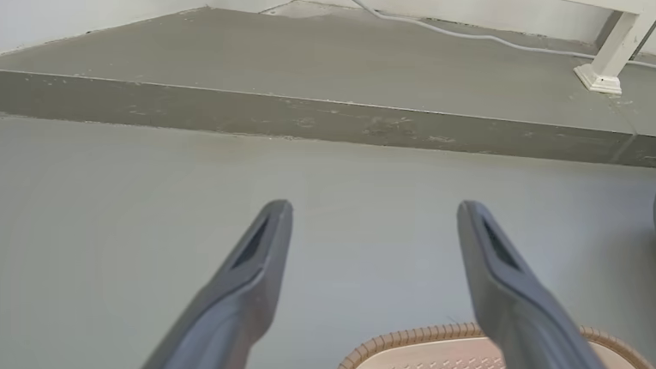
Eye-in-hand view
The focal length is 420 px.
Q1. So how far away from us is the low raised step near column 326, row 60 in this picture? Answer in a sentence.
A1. The low raised step near column 326, row 60 sits about 66.8 cm away.

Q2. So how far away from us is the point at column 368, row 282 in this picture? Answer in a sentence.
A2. The point at column 368, row 282 sits about 49.2 cm away.

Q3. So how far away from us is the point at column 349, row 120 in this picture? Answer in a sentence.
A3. The point at column 349, row 120 sits about 61.9 cm away.

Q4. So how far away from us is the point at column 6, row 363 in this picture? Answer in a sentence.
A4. The point at column 6, row 363 sits about 39.0 cm away.

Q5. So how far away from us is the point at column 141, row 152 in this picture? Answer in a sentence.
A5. The point at column 141, row 152 sits about 58.6 cm away.

